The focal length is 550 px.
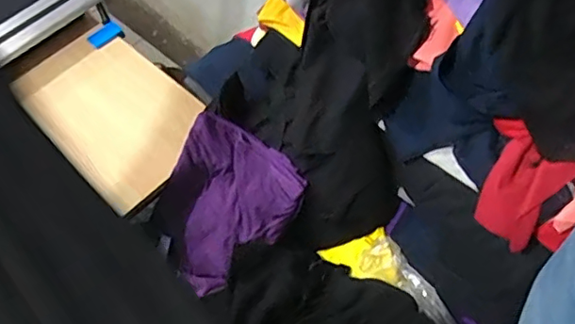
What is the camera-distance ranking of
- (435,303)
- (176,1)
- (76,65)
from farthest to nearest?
(176,1), (76,65), (435,303)

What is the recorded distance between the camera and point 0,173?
3.409ft

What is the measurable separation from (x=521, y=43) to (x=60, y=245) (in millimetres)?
828

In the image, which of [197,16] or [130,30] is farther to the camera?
[130,30]

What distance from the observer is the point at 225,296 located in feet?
3.090

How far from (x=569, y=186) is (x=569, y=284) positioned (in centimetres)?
14.0

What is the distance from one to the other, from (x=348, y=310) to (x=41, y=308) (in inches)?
20.36

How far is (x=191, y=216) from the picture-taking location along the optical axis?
3.319ft

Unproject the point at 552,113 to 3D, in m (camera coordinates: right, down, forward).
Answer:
(0.329, -0.060, 0.682)

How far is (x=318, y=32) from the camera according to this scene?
82.5cm

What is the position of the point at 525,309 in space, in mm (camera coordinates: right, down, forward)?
(323, 200, 745)

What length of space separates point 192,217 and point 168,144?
0.183 metres

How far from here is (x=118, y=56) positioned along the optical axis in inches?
46.48

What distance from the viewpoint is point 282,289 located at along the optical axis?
36.72 inches

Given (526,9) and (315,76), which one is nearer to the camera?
(526,9)

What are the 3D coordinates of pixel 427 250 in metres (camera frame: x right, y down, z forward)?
(0.225, 0.142, 0.884)

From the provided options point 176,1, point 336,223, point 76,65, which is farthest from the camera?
point 176,1

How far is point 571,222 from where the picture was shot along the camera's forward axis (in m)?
0.696

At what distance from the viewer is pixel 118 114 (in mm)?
1129

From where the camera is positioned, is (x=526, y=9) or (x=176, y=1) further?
(x=176, y=1)

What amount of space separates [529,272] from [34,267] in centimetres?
81.3

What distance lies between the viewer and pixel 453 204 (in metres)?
0.832

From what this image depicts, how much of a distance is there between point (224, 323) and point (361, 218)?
0.301 metres
